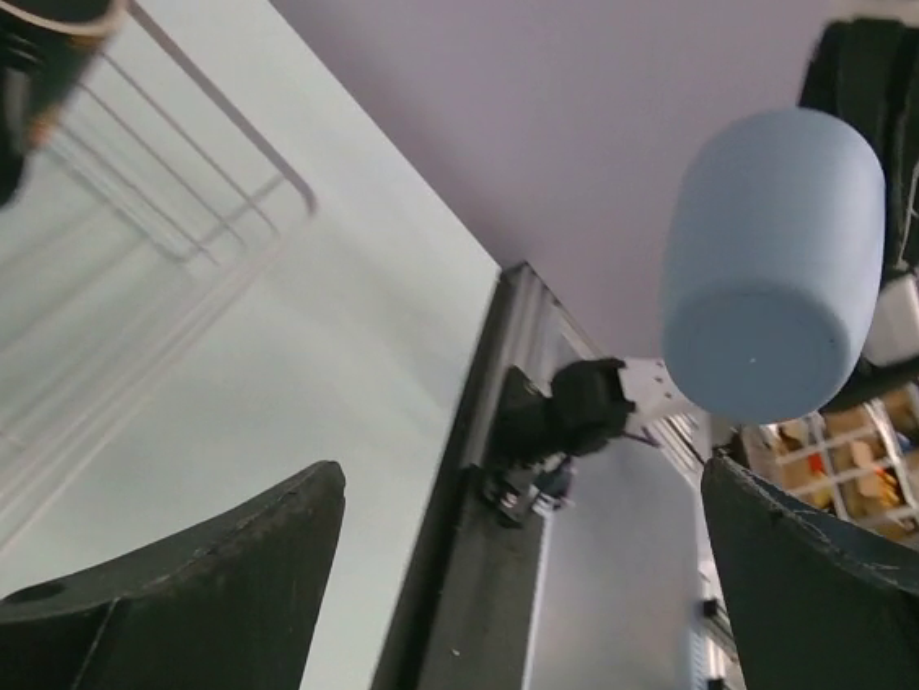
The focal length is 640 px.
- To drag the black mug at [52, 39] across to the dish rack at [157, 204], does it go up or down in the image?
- Down
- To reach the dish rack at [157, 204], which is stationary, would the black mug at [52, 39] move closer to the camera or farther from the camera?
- Farther
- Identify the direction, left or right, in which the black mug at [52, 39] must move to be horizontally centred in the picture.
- Right
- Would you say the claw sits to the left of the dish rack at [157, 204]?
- Nope
